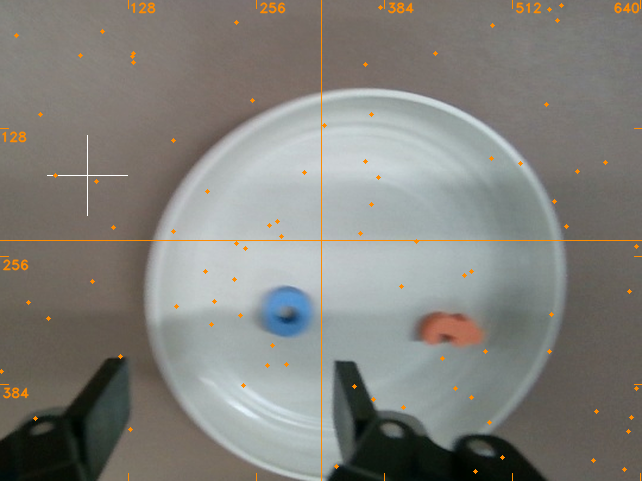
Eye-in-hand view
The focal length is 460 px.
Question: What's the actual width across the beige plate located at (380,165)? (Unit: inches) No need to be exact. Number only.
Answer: 8

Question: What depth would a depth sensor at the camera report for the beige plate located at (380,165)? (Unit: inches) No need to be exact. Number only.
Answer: 9

